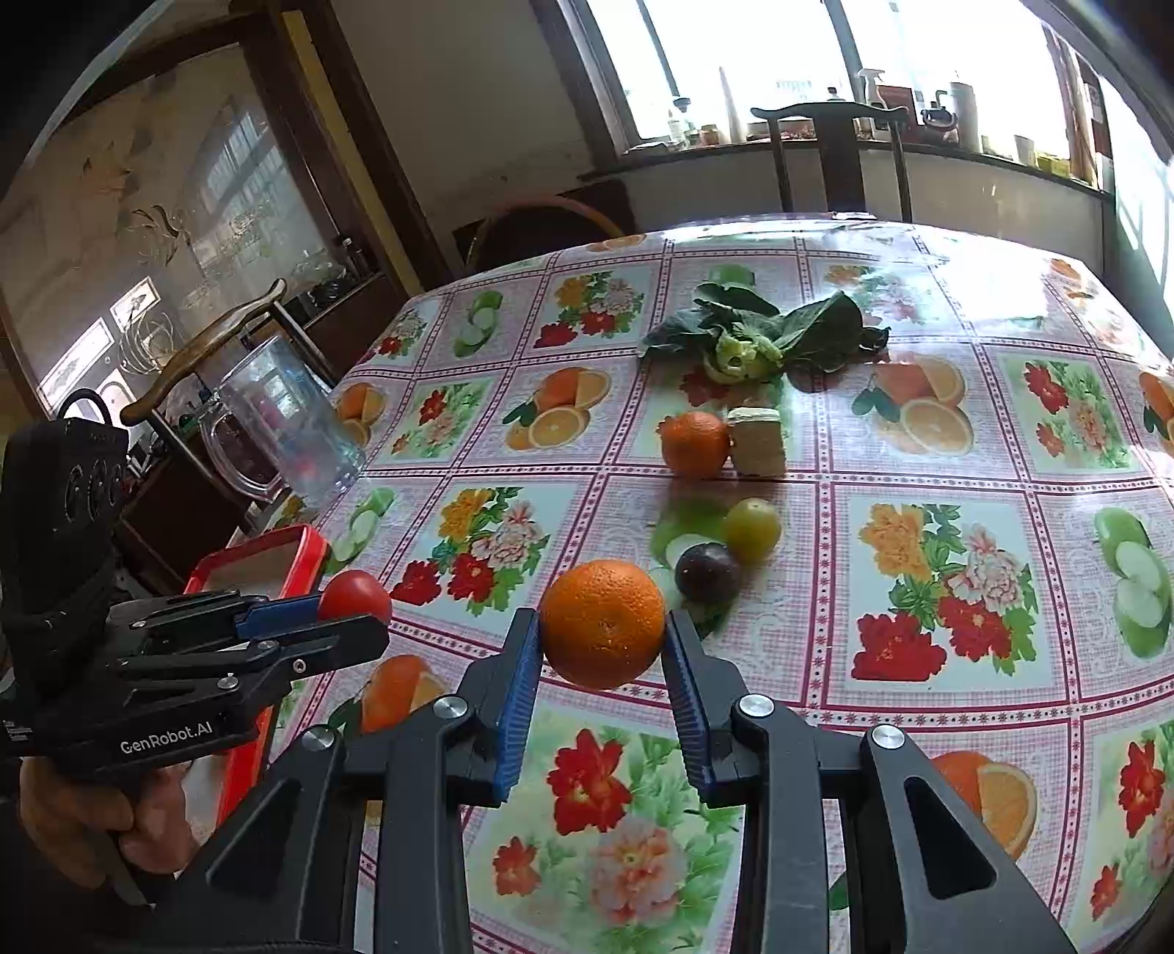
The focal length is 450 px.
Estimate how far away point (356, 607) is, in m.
0.156
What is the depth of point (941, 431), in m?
0.201
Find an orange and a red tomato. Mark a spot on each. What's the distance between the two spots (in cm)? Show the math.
Orange: at (601, 617), depth: about 11.0 cm
Red tomato: at (352, 594), depth: about 15.6 cm
Offset across the image: about 9.8 cm
Depth offset = 15.6 - 11.0 = 4.6 cm
Straight-line distance = sqrt(offset across the image^2 + depth offset^2) = sqrt(9.8^2 + 4.6^2) = 10.8 cm
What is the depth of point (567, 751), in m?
0.159
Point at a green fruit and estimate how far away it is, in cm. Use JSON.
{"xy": [752, 525], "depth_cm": 18.4}
